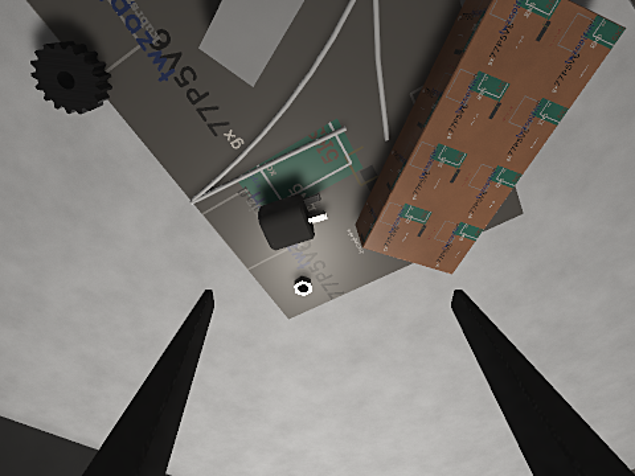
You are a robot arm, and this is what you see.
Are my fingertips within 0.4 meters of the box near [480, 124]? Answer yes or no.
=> Yes
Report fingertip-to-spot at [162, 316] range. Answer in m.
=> The gap is 0.383 meters.
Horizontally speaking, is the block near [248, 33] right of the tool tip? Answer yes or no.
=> No
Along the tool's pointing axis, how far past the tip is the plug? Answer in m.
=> 0.208 meters or so.
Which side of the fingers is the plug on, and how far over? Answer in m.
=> 0.023 meters left.
